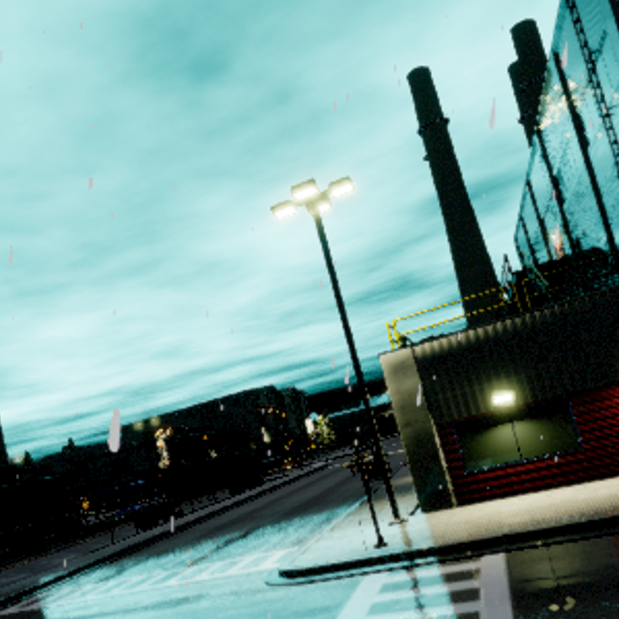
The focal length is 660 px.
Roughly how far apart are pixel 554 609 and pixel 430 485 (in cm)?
1016

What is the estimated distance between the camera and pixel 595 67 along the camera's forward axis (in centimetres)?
2259

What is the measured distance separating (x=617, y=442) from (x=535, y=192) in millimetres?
26708

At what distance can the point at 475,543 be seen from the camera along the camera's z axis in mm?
14158

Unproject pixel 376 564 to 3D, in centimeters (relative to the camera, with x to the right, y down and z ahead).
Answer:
(146, 580, 1453)

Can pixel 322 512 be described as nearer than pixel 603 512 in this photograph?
No

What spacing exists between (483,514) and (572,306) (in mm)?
6337

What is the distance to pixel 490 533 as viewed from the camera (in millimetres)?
14635

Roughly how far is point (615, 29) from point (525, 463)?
1172cm

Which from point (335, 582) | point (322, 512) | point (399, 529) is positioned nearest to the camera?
point (335, 582)

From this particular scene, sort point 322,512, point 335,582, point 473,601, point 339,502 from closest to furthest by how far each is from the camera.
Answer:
point 473,601 < point 335,582 < point 322,512 < point 339,502

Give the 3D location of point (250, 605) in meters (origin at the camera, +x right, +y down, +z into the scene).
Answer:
(-1.27, 6.45, 13.43)

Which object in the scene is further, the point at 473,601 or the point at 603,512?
the point at 603,512

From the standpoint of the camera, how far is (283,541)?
21989 mm

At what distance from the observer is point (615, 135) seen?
72.7 ft

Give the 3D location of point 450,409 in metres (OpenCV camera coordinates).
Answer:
(3.98, 3.12, 20.01)

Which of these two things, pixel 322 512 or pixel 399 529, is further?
pixel 322 512

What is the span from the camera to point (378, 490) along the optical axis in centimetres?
2991

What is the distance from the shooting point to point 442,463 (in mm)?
19648

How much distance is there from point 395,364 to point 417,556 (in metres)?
7.03

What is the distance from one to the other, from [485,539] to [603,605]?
4.89 m

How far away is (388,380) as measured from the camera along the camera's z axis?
66.7 ft

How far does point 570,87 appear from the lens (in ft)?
92.4
